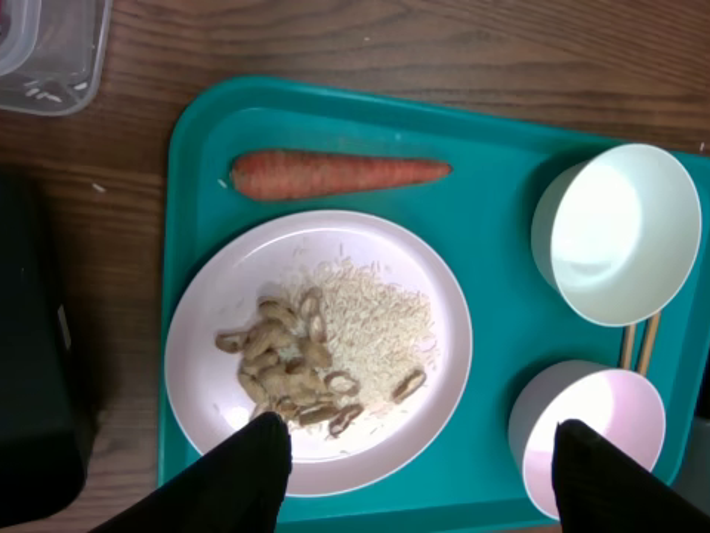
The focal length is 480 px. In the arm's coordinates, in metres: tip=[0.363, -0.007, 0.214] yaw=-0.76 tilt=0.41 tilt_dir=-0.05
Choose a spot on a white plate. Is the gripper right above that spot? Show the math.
White plate: pixel (314, 237)
Where the gripper would land: (314, 258)
Error right in the picture ~ 0.000 m
Error up in the picture ~ 0.013 m
Picture right, in the arm's axes = (cos(yaw), sin(yaw)) = (cos(-0.76), sin(-0.76)) = (0.725, -0.689)
Picture up, in the arm's axes = (-sin(yaw), cos(yaw)) = (0.689, 0.725)
Move = error right * picture right + error up * picture up = 0.000 * (0.725, -0.689) + 0.013 * (0.689, 0.725) = (0.009, 0.009) m
Goal = tip + move = (0.363, -0.007) + (0.009, 0.009) = (0.372, 0.002) m
Distance to move = sqrt(0.009**2 + 0.009**2) = 0.013 m
Lined up (within 0.02 m)? 0.013 < 0.02, so yes
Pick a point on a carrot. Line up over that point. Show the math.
Carrot: pixel (275, 175)
Where the gripper would land: (314, 258)
Error right in the picture ~ -0.021 m
Error up in the picture ~ 0.049 m
Picture right, in the arm's axes = (cos(yaw), sin(yaw)) = (cos(-0.76), sin(-0.76)) = (0.725, -0.689)
Picture up, in the arm's axes = (-sin(yaw), cos(yaw)) = (0.689, 0.725)
Move = error right * picture right + error up * picture up = -0.021 * (0.725, -0.689) + 0.049 * (0.689, 0.725) = (0.019, 0.050) m
Goal = tip + move = (0.363, -0.007) + (0.019, 0.050) = (0.382, 0.043) m
Distance to move = sqrt(0.019**2 + 0.050**2) = 0.053 m
Already lined up (within 0.02 m)? 0.053 >= 0.02, so no
